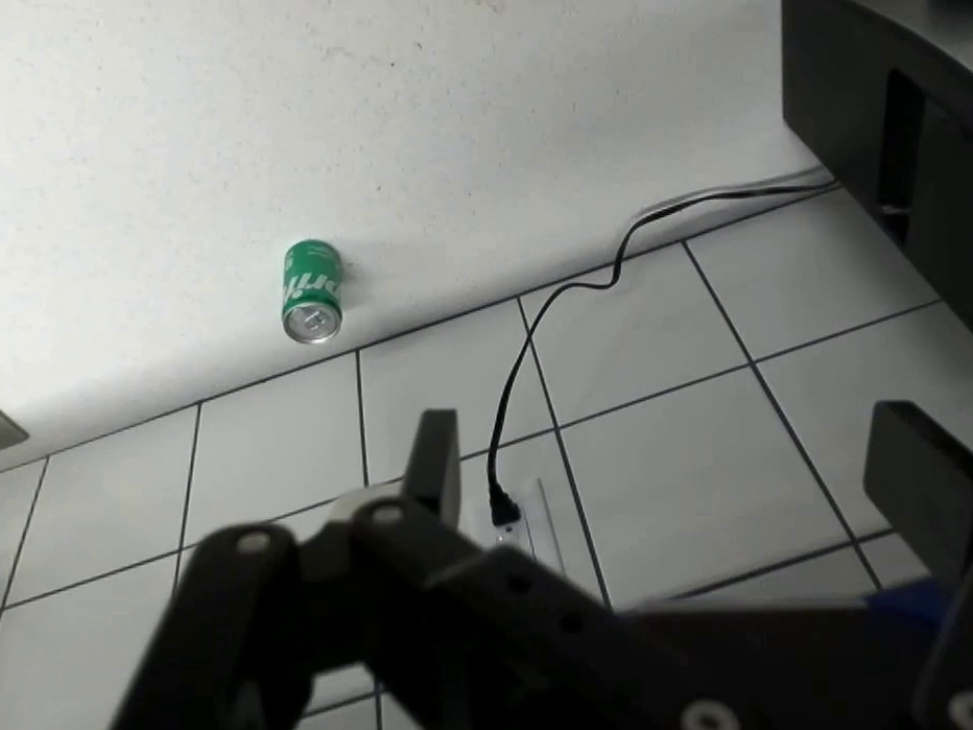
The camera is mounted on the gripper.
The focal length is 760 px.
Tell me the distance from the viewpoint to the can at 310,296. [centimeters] 72.8 cm
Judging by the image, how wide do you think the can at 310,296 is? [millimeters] 53 mm
